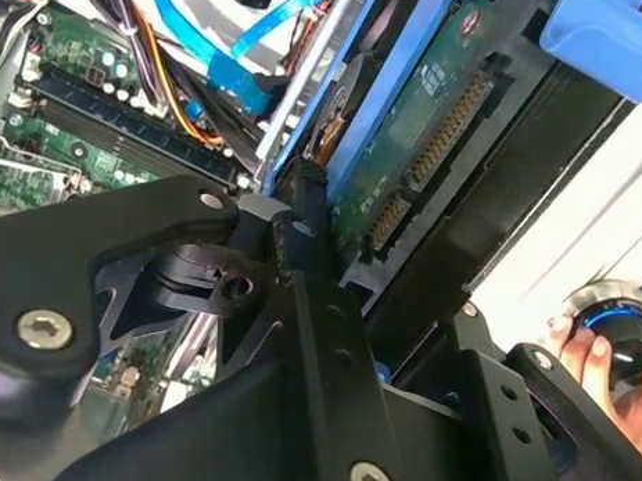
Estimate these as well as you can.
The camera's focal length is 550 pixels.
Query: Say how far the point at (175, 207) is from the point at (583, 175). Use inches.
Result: 14.3 in.
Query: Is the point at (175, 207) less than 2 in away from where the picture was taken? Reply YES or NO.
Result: NO.
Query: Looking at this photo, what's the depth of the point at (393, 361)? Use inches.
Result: 4.7 in.
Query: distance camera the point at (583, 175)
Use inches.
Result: 15.4 in.
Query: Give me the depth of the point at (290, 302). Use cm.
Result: 9.1 cm.
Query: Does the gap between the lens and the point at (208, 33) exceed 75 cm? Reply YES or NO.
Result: NO.
